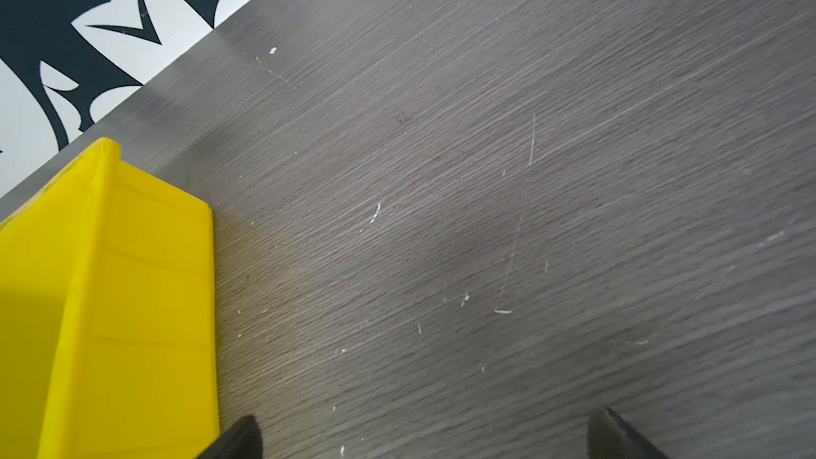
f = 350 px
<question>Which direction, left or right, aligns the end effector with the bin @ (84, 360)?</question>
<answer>left</answer>
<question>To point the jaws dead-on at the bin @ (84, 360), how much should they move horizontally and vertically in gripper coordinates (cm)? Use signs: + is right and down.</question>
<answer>(-14.2, 2.5)</answer>
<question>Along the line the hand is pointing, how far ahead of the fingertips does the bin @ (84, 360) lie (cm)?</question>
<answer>4.4</answer>
